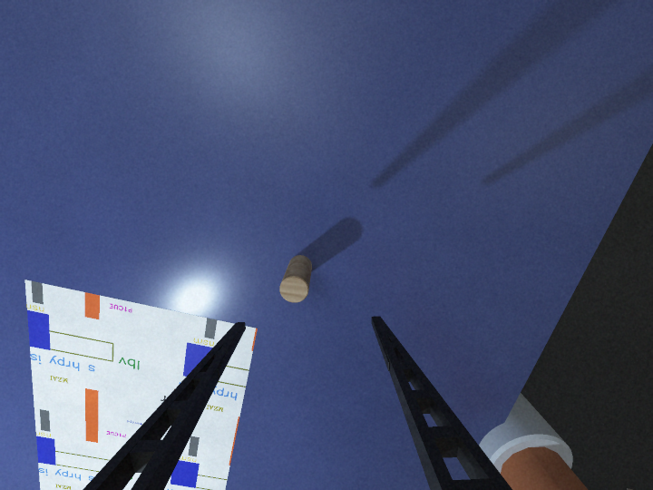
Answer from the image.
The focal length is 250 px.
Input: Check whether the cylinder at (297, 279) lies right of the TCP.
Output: No.
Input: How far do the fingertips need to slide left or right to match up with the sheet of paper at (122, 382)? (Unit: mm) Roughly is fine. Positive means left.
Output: 195
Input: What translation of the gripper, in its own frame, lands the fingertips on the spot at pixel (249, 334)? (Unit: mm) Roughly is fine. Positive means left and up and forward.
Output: (62, -68, 95)
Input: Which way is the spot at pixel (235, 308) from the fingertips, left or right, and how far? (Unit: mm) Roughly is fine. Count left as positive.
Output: 73
